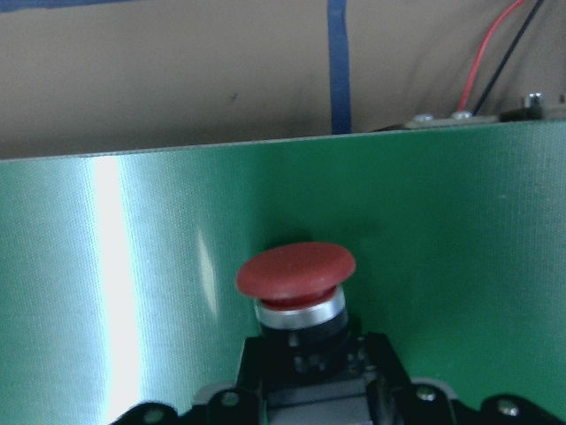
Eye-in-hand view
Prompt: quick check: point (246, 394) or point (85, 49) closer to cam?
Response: point (246, 394)

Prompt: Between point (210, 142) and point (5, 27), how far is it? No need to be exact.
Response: approx. 12 centimetres

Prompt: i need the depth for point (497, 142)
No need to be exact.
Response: approx. 15 centimetres

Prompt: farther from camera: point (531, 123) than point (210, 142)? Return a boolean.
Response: false

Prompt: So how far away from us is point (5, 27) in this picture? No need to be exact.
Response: approx. 21 centimetres

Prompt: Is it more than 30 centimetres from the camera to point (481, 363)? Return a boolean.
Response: false

